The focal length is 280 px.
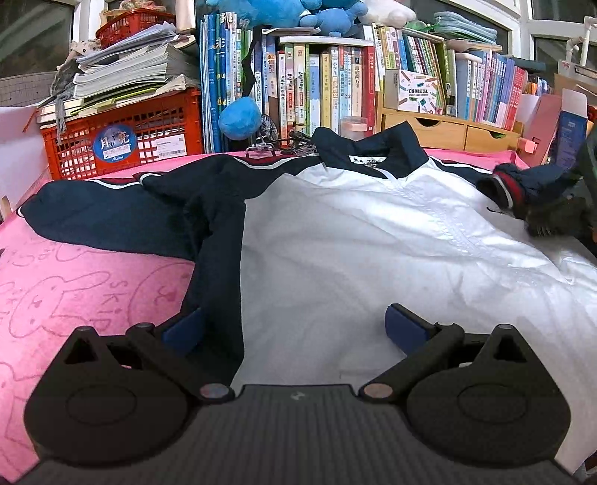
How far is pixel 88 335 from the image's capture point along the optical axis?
7.3cm

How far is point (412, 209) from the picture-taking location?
0.256m

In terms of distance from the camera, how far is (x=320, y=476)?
0.035 m

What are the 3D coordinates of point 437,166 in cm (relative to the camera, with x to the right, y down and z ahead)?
(20.9, -10.9, 36.9)

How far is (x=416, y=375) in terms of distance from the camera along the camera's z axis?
65 millimetres

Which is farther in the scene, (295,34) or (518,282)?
(295,34)

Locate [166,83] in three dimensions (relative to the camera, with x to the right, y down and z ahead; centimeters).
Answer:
(-21.1, -25.2, 35.9)

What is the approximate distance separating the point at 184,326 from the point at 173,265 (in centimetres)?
9.9

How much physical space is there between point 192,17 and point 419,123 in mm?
522

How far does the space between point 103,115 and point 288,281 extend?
0.510 metres

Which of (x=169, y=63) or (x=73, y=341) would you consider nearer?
(x=73, y=341)

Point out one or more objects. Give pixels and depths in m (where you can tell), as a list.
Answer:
- pink cloth (75,291): 0.163 m
- red-banded cuff (509,190): 0.264 m
- red crate (123,138): 0.437 m
- blue plush ball (239,119): 0.426 m
- wooden drawer box (448,127): 0.550 m
- pink box (541,123)

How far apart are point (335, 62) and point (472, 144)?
395 millimetres

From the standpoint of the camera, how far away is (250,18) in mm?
406

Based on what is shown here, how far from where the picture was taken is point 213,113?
0.466 m

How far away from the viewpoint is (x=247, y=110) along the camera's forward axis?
42.7 cm

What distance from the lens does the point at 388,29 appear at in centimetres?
48.5

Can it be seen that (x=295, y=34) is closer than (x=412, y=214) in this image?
No
